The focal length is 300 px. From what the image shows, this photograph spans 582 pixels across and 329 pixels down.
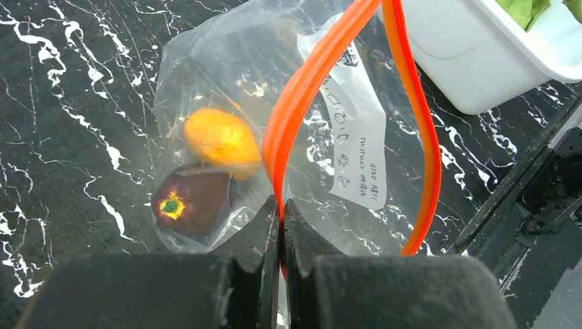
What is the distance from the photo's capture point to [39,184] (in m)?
0.30

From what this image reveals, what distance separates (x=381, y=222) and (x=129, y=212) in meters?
0.29

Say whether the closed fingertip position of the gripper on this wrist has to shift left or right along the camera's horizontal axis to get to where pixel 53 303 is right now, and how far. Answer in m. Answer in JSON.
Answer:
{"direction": "left", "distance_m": 0.023}

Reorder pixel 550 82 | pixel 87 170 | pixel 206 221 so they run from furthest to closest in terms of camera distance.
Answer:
pixel 550 82
pixel 87 170
pixel 206 221

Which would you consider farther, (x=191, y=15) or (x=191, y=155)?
(x=191, y=15)

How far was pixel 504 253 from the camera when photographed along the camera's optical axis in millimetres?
388

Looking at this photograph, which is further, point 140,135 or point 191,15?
point 191,15

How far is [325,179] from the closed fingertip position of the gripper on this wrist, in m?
0.22

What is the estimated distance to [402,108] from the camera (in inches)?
16.66

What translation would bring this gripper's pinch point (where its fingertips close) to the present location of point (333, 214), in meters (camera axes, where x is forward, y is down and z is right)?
(0.208, 0.038, 0.059)

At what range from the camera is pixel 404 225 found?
37.0 centimetres

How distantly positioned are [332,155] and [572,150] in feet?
1.32

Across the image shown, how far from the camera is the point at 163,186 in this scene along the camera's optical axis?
315 millimetres

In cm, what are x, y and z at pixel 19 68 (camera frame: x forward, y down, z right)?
(33.7, -11.3, -30.6)

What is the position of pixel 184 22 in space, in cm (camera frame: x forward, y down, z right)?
(40.1, -19.8, -13.7)

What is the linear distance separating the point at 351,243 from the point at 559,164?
1.145 feet

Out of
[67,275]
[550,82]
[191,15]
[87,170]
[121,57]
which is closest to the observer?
[67,275]

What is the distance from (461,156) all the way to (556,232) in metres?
0.17

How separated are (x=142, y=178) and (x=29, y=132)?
5.09 inches

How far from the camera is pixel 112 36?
0.37 m

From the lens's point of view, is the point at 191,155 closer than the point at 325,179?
Yes

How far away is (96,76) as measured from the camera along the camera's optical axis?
0.35 metres

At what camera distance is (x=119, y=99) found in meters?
0.35

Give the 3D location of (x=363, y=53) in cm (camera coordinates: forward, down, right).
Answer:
(43.9, -16.9, 11.5)

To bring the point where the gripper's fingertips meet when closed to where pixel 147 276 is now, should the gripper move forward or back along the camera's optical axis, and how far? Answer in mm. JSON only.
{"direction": "back", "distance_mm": 116}

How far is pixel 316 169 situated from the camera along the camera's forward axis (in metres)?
0.37

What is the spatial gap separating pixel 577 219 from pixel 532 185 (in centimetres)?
8.1
